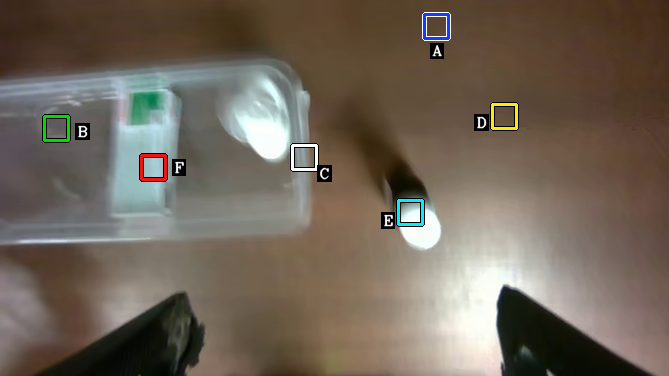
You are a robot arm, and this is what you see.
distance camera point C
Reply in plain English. The distance between the lens and point C is 357 millimeters.
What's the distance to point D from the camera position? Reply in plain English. Relative to the camera, point D sits at a depth of 335 millimeters.
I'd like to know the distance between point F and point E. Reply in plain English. As the crow flies, point F to point E is 230 millimeters.
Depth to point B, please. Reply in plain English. The picture puts point B at a depth of 366 millimeters.
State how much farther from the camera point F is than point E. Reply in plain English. Seen from the camera, point F lies further off than point E by about 54 millimeters.
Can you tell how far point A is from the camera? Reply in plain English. Point A is at a depth of 319 millimeters.
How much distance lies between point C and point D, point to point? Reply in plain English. distance from point C to point D is roughly 205 millimeters
